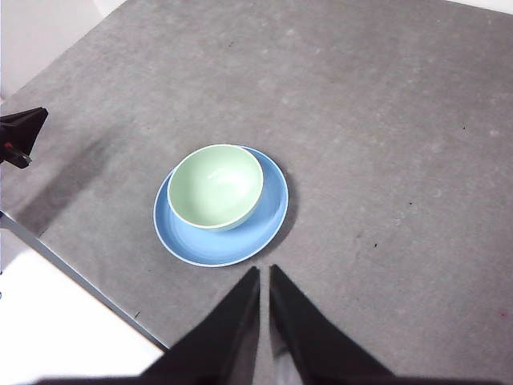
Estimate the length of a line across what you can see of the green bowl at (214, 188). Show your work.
Physical size ≈ 13.3 cm
Edge pixels: (167, 187), (262, 187)
Size in the image = 262 − 167 = 95 px
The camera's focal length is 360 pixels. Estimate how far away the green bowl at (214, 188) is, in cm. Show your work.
Distance = focal length × physical size / size in the image = 360 × 13.3 / 95 = 50.4 cm
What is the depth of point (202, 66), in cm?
69.6
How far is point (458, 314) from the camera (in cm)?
42.5
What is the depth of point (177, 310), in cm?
47.7
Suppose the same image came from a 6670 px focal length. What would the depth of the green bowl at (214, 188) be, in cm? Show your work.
Distance = focal length × physical size / size in the image = 6670 × 13.3 / 95 = 933.8 cm
